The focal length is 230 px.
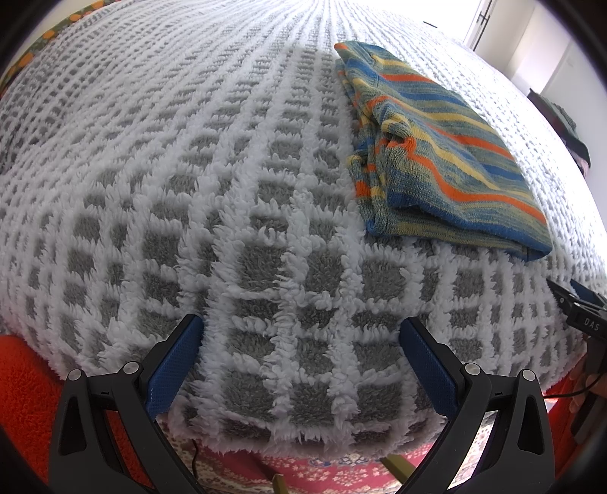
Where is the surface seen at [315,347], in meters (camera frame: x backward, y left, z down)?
(-0.086, -0.006, 0.038)

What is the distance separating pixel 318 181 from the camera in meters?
0.125

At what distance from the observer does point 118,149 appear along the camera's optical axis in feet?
0.417

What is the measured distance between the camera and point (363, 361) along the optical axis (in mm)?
85

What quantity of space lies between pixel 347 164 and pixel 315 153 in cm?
2.1

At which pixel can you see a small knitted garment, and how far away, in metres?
(444, 152), 0.114 metres

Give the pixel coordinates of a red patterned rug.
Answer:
(323, 467)

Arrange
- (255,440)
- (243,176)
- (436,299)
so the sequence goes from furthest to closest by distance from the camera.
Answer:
(243,176) → (436,299) → (255,440)

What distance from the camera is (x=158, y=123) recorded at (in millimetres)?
145

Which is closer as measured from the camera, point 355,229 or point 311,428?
point 311,428

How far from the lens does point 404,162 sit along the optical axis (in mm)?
97

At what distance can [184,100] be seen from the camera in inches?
6.39

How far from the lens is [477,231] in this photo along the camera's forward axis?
10.8 cm

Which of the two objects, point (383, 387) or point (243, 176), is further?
point (243, 176)

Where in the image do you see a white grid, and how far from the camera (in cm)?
[190,171], 11.9 cm

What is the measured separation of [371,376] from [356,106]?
19.2 centimetres

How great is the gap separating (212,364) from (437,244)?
0.396 ft

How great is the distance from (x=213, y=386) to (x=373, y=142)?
16.5 centimetres

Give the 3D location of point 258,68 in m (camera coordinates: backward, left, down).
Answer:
(-0.201, 0.047, -0.203)
